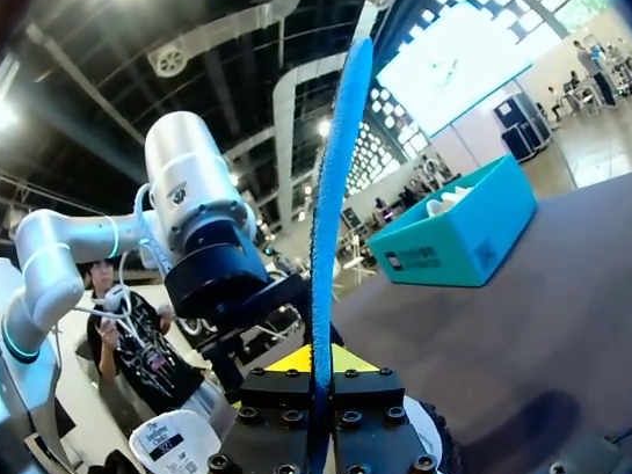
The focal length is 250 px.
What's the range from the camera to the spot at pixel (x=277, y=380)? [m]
0.074 metres
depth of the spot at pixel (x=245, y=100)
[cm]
488.1 centimetres
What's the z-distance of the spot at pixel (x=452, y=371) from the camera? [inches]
8.6 inches
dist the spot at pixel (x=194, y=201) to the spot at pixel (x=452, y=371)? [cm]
33.1 centimetres
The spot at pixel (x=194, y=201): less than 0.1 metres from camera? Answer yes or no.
no
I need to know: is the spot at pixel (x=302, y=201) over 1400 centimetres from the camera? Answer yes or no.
no
